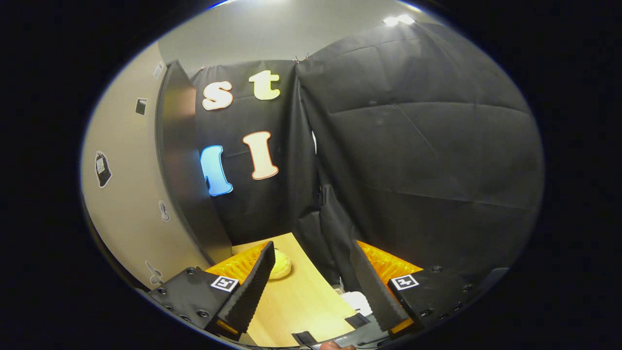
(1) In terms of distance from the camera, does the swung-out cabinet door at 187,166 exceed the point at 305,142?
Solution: no
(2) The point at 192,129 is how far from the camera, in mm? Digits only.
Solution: 410
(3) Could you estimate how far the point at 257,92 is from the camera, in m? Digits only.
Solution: 0.794
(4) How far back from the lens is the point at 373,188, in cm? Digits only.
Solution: 62.5
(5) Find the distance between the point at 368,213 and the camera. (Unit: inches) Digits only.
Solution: 26.7
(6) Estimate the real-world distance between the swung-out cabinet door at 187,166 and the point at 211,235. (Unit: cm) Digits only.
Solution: 26.5
